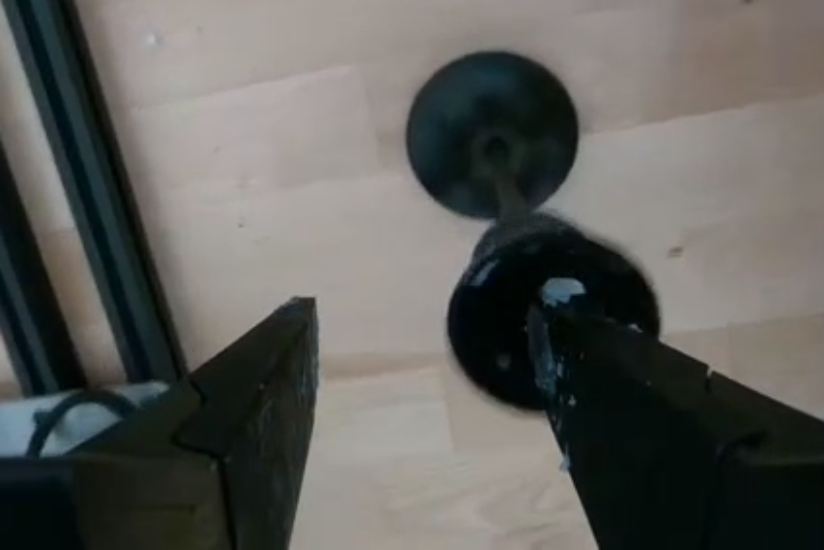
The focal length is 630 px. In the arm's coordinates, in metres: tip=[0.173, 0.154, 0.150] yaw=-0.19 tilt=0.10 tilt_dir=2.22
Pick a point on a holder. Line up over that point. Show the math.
Holder: at (498, 160)
Spot straight below the gripper: (416, 150)
Gap right in the picture ≈ 0.032 m
Gap up in the picture ≈ -0.003 m
Picture right, in the arm's axes = (cos(yaw), sin(yaw)) = (cos(-0.19), sin(-0.19)) = (0.982, -0.189)
Picture up, in the arm's axes = (-sin(yaw), cos(yaw)) = (0.189, 0.982)
Move = gap right * picture right + gap up * picture up = 0.032 * (0.982, -0.189) + (-0.003) * (0.189, 0.982) = (0.031, -0.009) m
Target = tip + move = (0.173, 0.154) + (0.031, -0.009) = (0.204, 0.145) m
Length of the move = sqrt(0.031^2 + (-0.009)^2) = 0.032 m
Lined up to begin with (within 0.02 m)? 0.032 >= 0.02, so no
